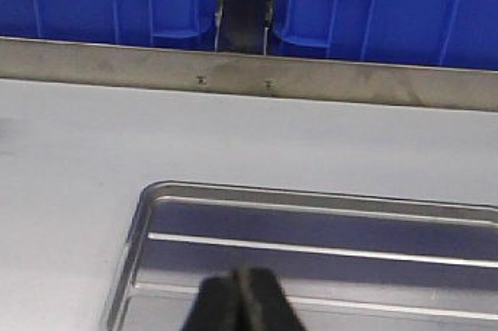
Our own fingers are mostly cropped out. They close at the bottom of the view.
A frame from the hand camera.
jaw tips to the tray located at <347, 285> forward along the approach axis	22.9cm.
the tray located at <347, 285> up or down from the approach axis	Down.
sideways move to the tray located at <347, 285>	6.2cm to the right.
